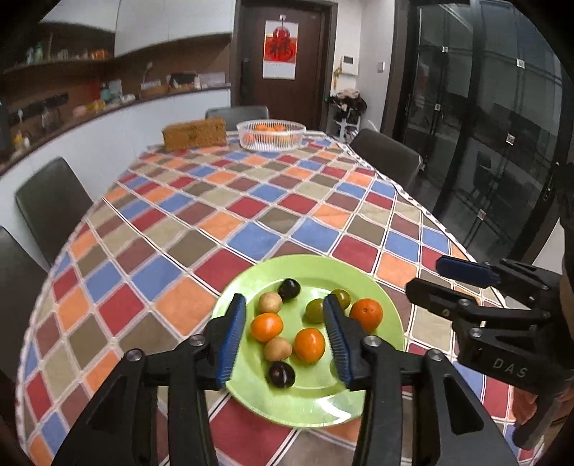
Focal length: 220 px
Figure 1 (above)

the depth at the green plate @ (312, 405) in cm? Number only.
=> 16.4
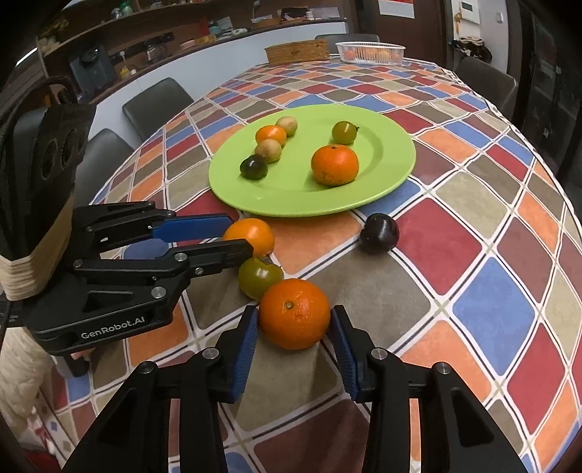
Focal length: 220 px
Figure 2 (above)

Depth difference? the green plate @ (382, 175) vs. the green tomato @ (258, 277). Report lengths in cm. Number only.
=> 3.8
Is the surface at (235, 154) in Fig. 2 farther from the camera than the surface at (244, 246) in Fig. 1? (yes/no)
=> No.
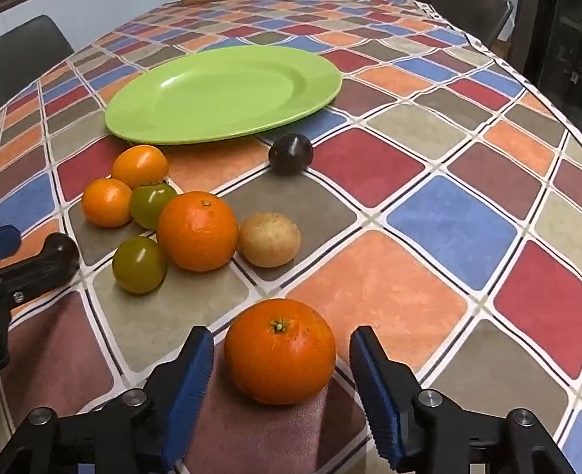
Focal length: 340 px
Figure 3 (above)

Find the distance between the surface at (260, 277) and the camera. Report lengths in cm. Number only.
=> 16.1
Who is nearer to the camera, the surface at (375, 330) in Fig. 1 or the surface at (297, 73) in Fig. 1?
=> surface at (375, 330) in Fig. 1
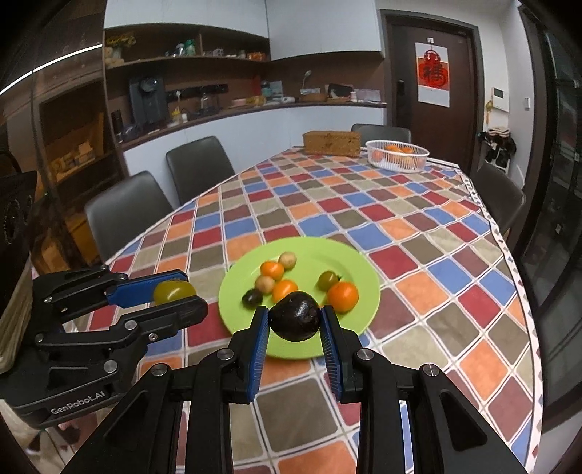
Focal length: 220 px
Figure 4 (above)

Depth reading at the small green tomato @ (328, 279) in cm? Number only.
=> 29.5
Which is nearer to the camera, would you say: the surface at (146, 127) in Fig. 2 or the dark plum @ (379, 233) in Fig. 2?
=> dark plum @ (379, 233) in Fig. 2
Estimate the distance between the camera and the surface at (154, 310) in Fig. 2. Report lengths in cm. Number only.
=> 7.9
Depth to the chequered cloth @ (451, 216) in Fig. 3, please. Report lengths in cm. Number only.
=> 18.6
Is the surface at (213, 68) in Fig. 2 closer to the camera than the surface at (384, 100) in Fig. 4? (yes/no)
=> Yes.
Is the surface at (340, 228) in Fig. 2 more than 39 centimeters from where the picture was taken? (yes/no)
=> No.
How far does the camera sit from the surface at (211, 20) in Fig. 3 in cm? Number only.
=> 58.6
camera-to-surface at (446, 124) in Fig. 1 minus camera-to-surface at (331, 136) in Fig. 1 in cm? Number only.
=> -97.0
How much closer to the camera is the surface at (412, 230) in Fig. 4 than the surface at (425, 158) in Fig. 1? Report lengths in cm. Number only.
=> 94.0
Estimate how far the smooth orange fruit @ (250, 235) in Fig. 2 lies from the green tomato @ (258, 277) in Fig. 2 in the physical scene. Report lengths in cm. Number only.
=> 3.1
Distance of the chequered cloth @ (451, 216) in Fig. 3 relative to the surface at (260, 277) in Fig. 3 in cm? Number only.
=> 11.8
